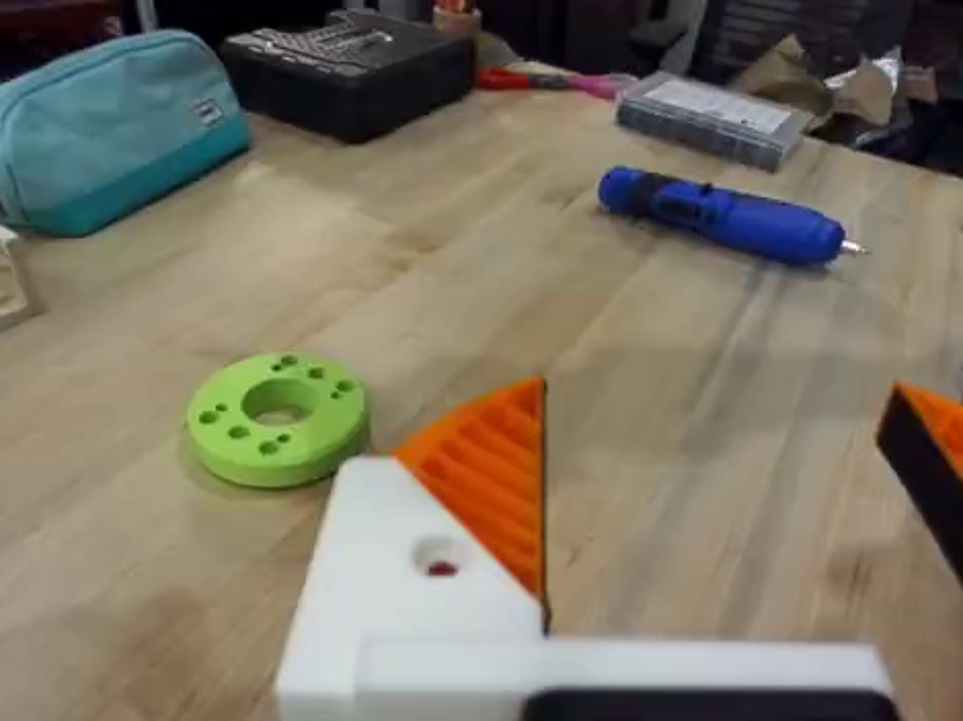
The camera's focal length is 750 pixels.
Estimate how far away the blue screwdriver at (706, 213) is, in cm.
64.3
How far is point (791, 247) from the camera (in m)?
0.599
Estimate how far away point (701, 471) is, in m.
0.413
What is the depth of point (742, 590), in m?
0.352
